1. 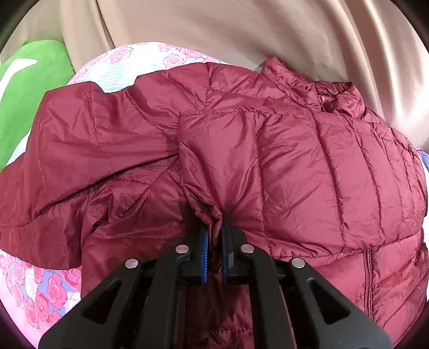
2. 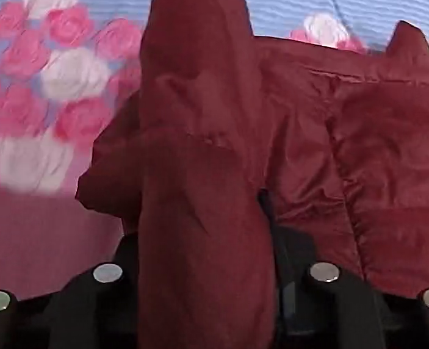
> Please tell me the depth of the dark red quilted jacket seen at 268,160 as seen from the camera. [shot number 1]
It's roughly 0.139 m from the lens.
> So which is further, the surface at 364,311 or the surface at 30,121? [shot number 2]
That would be the surface at 30,121.
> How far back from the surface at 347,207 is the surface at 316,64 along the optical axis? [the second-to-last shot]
It's 0.057 m farther away.
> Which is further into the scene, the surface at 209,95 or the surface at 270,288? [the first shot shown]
The surface at 209,95.
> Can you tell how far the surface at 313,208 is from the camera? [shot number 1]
Roughly 0.118 m.
